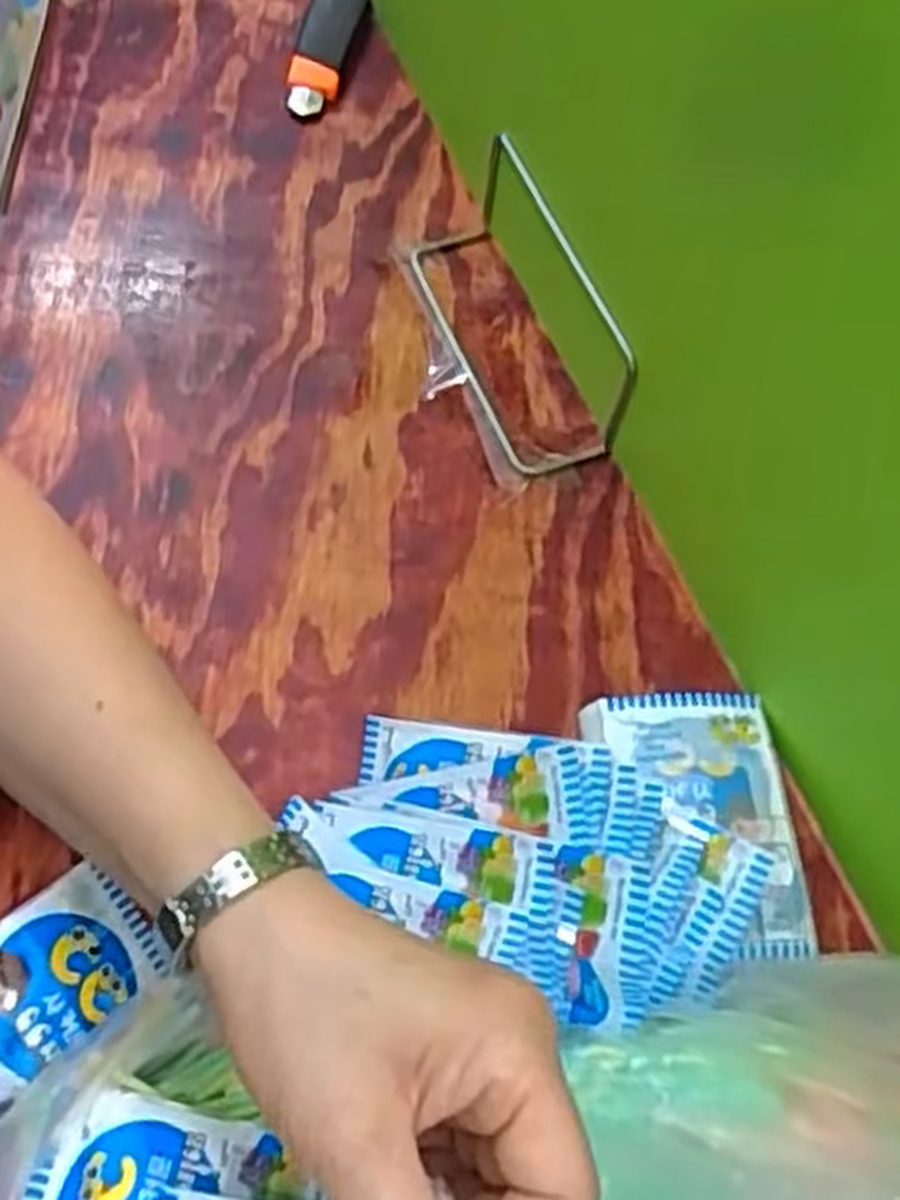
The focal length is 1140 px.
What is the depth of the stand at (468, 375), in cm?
55.3
